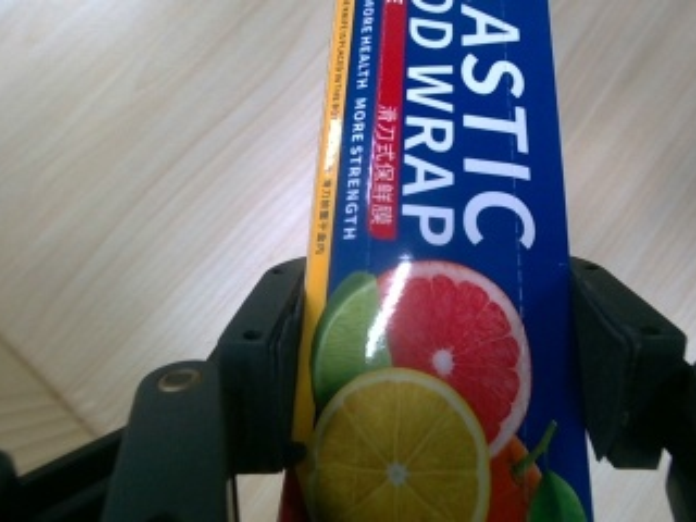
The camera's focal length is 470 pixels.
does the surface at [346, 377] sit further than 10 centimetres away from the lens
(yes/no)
no
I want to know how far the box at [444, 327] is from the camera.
8 centimetres
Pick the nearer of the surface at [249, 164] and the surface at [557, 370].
the surface at [557, 370]
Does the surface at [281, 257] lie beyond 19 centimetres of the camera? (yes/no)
yes
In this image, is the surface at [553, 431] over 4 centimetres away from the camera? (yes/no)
yes
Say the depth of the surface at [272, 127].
30 centimetres
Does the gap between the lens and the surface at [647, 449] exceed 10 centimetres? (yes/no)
no
